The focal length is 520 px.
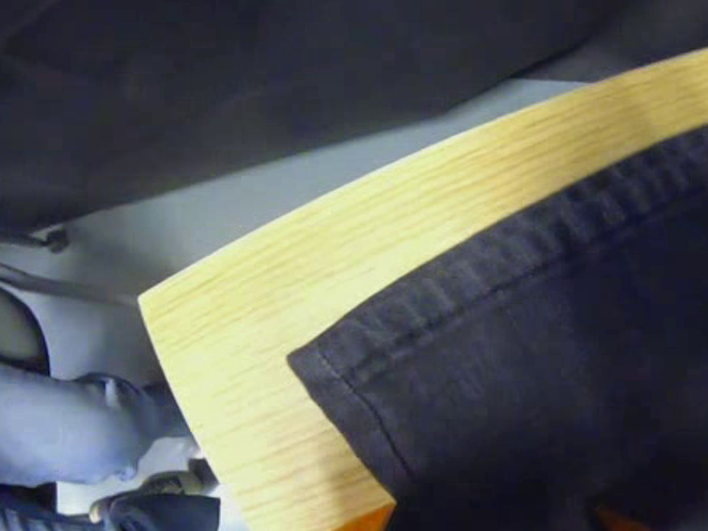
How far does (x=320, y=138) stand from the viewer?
0.93 metres

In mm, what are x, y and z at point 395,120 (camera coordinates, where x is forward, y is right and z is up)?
(903, 65, 300)

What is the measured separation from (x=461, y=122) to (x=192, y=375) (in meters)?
0.84

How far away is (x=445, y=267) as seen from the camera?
145 millimetres

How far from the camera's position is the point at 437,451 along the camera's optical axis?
0.461 ft

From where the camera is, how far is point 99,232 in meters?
1.27

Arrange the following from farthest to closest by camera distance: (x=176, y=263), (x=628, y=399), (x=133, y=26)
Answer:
1. (x=176, y=263)
2. (x=133, y=26)
3. (x=628, y=399)

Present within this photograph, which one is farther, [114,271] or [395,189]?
[114,271]

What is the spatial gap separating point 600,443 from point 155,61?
679 mm

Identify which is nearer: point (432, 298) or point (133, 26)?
point (432, 298)

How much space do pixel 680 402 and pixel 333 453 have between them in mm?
109

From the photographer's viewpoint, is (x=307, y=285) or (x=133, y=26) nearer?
(x=307, y=285)

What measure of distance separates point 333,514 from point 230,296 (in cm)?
8.8

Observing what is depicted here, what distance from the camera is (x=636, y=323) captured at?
0.13 metres

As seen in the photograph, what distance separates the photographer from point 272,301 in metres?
0.16

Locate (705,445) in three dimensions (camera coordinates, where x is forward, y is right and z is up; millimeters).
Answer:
(116, 101, -61)

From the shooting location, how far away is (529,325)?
0.14 meters

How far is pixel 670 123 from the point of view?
0.433ft

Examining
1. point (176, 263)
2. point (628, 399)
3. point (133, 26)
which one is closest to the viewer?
point (628, 399)

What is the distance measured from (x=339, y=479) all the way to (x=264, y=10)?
1.897 feet

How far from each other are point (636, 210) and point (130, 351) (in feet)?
3.93

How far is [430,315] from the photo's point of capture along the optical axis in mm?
144

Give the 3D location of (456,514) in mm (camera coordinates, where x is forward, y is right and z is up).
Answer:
(136, 27, -85)
